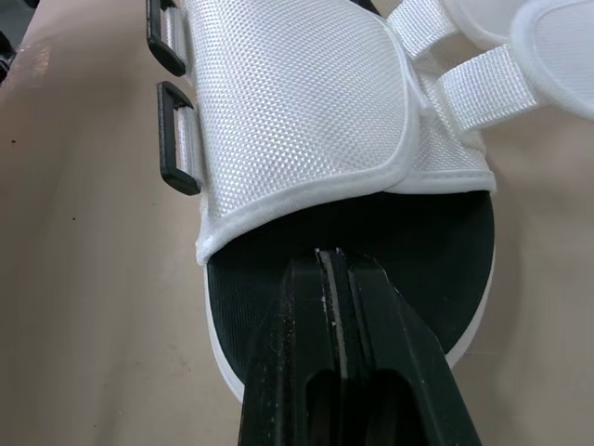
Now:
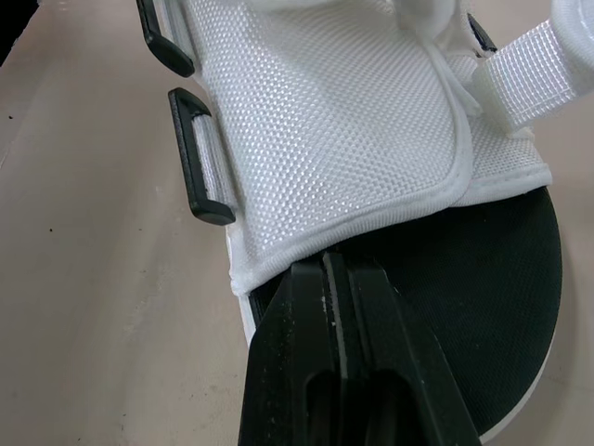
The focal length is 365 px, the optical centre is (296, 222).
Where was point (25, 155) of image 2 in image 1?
[26, 184]
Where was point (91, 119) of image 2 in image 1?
[80, 144]
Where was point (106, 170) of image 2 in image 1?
[103, 182]
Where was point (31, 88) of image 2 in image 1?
[17, 130]
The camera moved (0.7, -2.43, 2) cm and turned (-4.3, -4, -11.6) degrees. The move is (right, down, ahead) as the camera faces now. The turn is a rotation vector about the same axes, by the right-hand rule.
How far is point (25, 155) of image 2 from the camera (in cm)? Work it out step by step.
Match in image 1: (26, 184)
Lens distortion: small
Without the rotation = (26, 184) rotated by (4.3, 4, 11.6) degrees = (75, 109)
Shift in x = 75 − 25 = 50 px
Pixels from centre = 75 − 296 = -221 px
Depth = (focal length × move right − pixels from centre × move ahead) / shift = (365 × 0.7 − (-221) × 2) / 50 = (255.5 − (-442)) / 50 = 697.5 / 50 = 13.9 cm
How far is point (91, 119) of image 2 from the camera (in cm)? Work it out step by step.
Match in image 1: (80, 144)
Lens distortion: small
Without the rotation = (80, 144) rotated by (4.3, 4, 11.6) degrees = (131, 79)
Shift in x = 131 − 91 = 40 px
Pixels from centre = 131 − 296 = -165 px
Depth = (focal length × move right − pixels from centre × move ahead) / shift = (365 × 0.7 − (-165) × 2) / 40 = (255.5 − (-330)) / 40 = 585.5 / 40 = 14.6 cm
